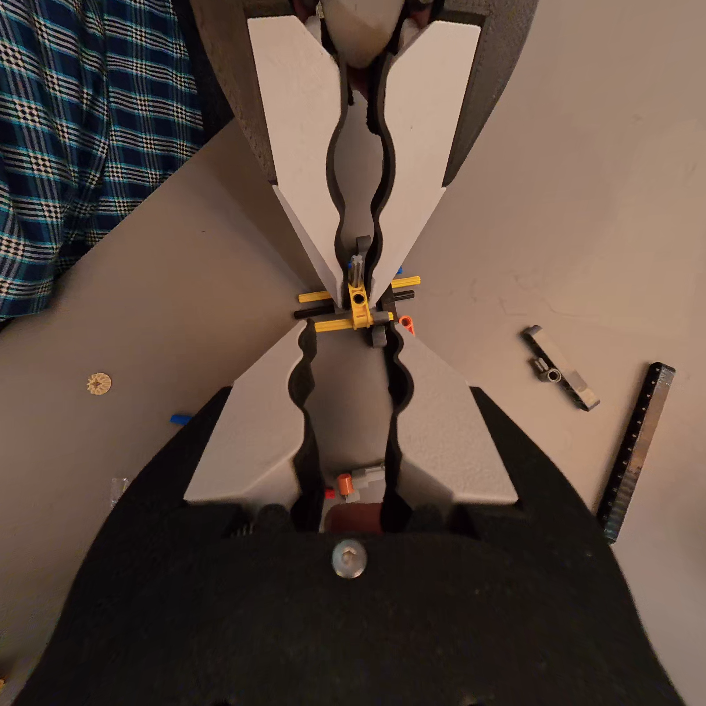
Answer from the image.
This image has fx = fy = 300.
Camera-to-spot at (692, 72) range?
~7.4 inches.
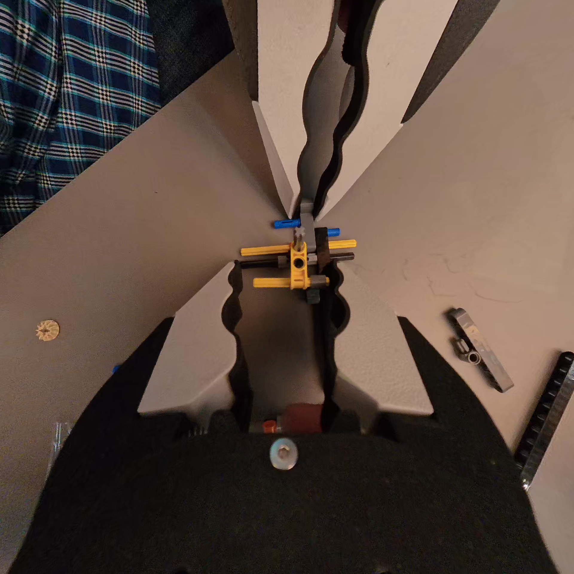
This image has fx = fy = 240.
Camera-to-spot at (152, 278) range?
~6.1 inches.
